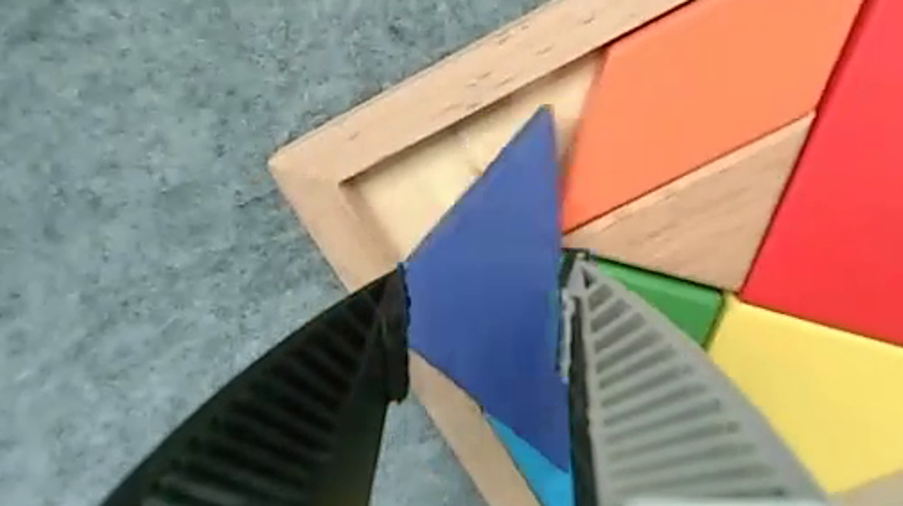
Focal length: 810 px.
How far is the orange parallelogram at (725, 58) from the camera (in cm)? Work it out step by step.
Real span ≈ 2.6 cm
Opposite edges: (696, 0), (765, 136)
Span in the image = √((765 - 696)² + (136 - 0)²) = 153 px
Depth = focal length × real span / span in the image = 810 × 2.6 / 153 = 13.8 cm
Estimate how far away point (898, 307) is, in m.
0.14
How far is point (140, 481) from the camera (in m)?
0.09
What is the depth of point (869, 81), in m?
0.13
